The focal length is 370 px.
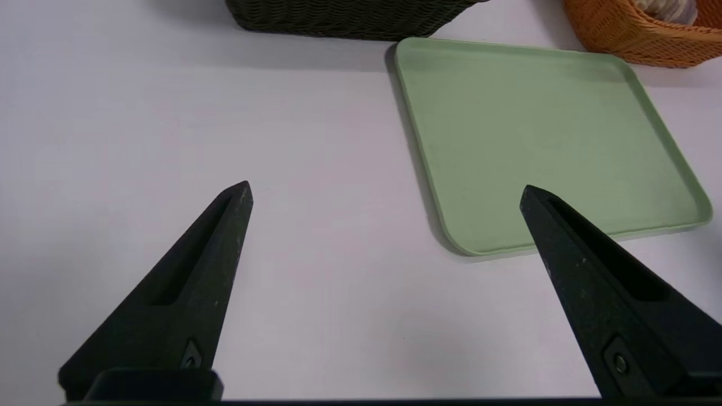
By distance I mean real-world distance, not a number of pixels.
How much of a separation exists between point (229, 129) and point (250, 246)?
0.113 metres

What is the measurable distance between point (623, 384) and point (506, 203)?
1.022 ft

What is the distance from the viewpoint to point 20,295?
24.0 centimetres

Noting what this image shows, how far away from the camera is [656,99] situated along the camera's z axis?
528mm

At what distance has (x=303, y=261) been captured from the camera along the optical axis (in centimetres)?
29.8

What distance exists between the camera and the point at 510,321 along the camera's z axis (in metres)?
0.322

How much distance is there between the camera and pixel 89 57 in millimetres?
324

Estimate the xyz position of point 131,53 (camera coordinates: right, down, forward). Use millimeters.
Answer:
(-215, -143, 337)

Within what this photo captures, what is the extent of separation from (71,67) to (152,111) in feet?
0.263

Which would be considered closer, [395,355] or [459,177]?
[395,355]

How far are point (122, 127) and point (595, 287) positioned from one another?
13.75 inches

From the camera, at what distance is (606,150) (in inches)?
17.61

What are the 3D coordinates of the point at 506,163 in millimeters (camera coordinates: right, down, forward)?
(159, -46, 395)

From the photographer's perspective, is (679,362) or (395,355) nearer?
(679,362)

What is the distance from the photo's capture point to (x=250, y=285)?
280 mm

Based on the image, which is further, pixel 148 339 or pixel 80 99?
pixel 80 99

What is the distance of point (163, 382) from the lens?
5.7 cm

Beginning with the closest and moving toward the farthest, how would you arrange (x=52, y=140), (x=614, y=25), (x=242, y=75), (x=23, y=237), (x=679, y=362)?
(x=679, y=362) → (x=23, y=237) → (x=52, y=140) → (x=242, y=75) → (x=614, y=25)

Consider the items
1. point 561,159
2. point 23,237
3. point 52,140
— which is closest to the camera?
point 23,237

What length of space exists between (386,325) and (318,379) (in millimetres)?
66

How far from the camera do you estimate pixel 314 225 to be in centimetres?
31.3

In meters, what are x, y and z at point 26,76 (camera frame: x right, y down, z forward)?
(-0.280, -0.108, 0.302)

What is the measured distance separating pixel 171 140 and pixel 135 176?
0.043 metres
